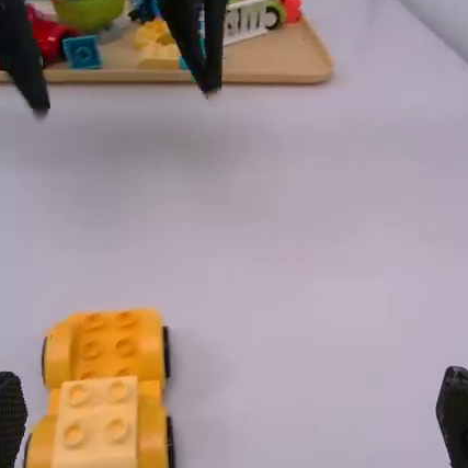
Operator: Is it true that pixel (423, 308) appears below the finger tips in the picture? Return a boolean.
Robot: false
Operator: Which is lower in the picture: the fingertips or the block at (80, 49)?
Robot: the fingertips
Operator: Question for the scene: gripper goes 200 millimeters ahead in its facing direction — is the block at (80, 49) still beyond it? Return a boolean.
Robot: true
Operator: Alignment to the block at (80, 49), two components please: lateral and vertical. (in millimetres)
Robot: left by 152 millimeters and up by 54 millimeters
